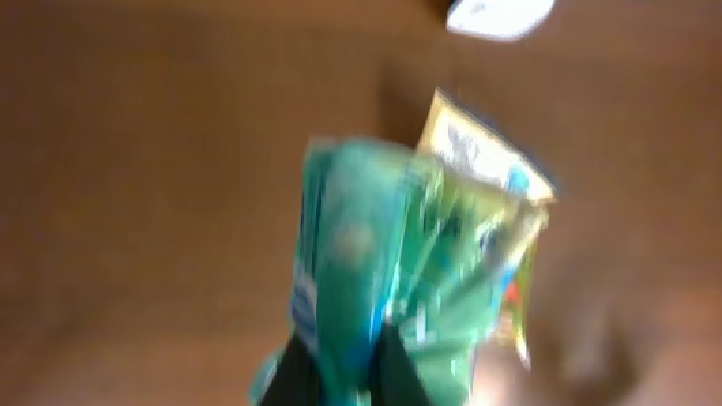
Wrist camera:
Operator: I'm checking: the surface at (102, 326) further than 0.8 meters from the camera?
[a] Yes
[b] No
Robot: [b] No
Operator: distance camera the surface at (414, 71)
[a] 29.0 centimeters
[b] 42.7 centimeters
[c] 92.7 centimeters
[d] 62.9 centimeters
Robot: [b] 42.7 centimeters
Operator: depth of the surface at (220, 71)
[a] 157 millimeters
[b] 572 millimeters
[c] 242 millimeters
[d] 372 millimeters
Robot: [d] 372 millimeters
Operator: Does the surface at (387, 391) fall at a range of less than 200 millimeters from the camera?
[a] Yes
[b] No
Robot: [a] Yes
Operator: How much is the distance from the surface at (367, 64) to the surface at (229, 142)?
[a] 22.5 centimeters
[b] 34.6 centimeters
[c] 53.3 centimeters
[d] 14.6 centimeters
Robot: [d] 14.6 centimeters
